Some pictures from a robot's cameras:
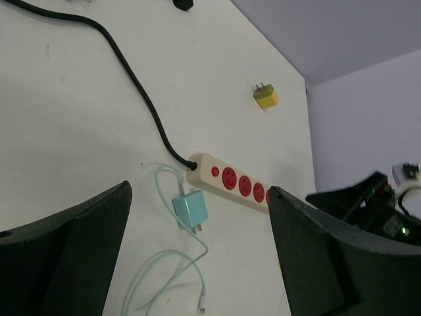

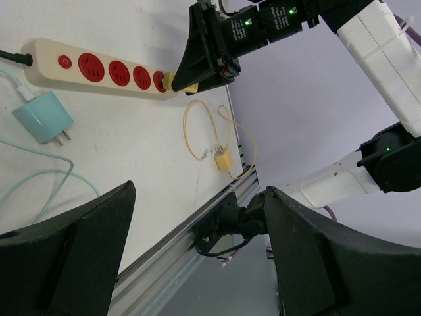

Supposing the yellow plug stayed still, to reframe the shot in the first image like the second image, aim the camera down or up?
up
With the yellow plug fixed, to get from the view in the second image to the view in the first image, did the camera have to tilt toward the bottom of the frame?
yes
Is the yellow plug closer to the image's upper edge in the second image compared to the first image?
no
